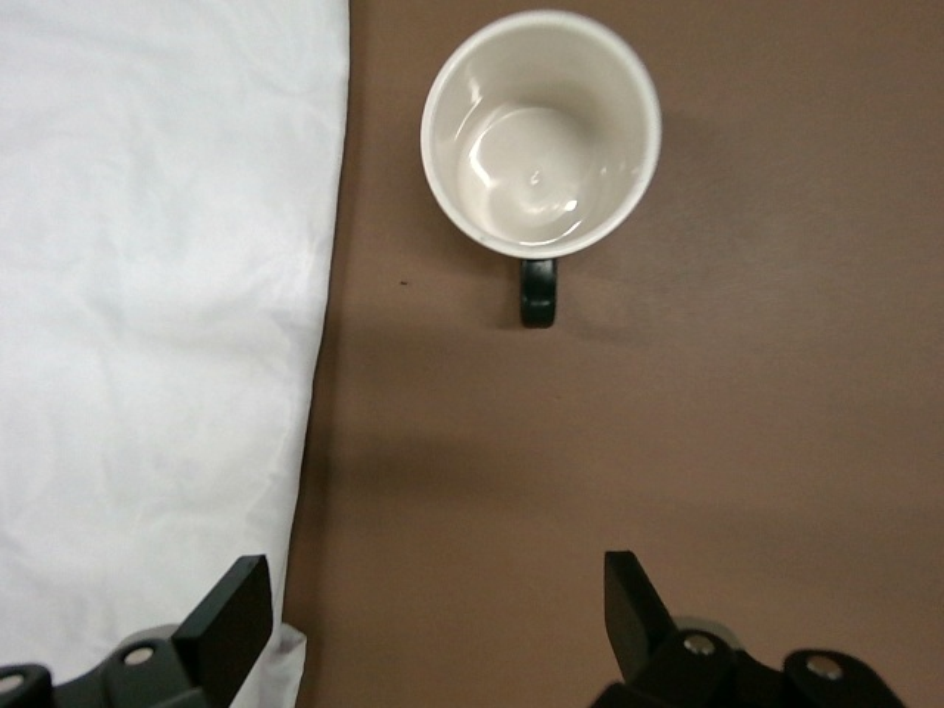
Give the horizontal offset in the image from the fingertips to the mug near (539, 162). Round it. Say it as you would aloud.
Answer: right by five centimetres
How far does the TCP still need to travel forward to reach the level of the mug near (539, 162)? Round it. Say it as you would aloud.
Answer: fifteen centimetres
